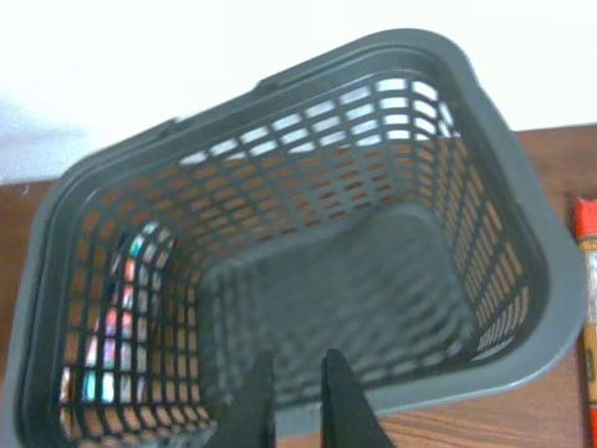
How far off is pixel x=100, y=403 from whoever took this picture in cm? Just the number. 37.8
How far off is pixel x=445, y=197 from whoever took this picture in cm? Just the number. 44.4
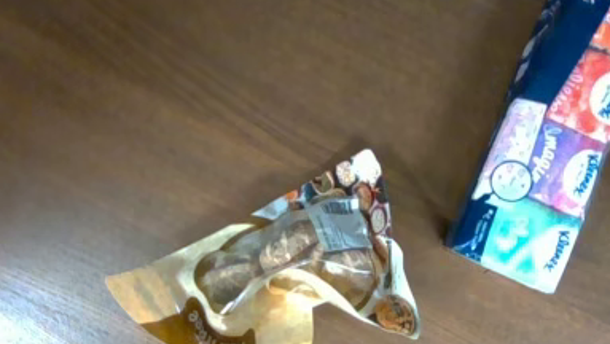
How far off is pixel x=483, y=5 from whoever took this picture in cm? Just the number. 39.7
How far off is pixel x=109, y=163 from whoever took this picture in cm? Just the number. 42.2
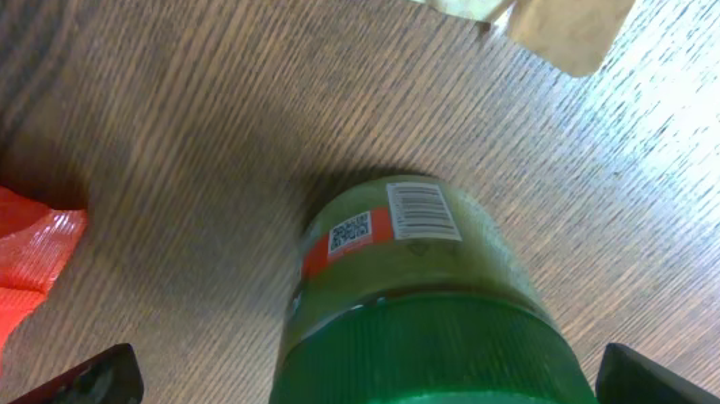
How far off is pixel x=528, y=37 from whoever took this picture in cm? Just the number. 10.9
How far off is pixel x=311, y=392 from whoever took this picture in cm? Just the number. 7.4
